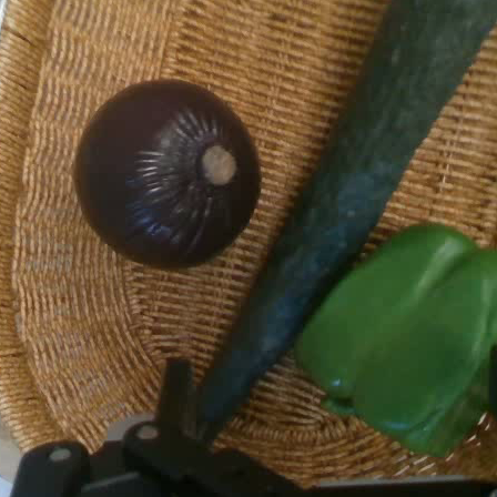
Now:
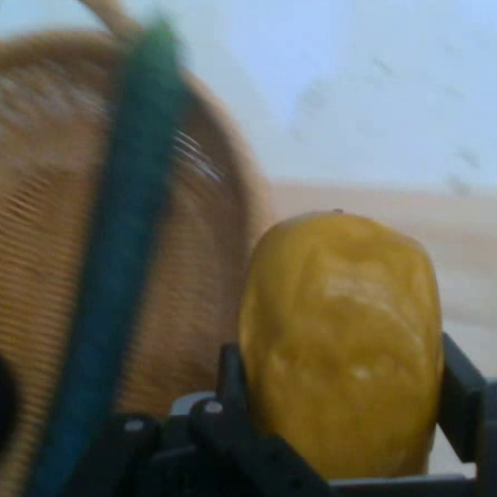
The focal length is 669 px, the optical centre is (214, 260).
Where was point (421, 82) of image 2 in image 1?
out of view
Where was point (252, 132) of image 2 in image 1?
out of view
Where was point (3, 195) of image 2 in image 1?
out of view
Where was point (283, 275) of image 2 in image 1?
out of view
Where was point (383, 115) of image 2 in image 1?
out of view
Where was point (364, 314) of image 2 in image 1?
out of view
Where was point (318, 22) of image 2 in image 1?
out of view
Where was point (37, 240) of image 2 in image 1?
out of view
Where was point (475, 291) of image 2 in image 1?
out of view
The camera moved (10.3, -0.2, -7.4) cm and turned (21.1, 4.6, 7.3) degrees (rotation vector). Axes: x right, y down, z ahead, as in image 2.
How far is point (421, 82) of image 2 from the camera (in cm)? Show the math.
Same point in image 1: out of view, so can't triangulate
Depth by eye ~ 38.4 cm
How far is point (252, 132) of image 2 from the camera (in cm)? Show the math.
Same point in image 1: out of view, so can't triangulate
Depth by eye ~ 40.5 cm
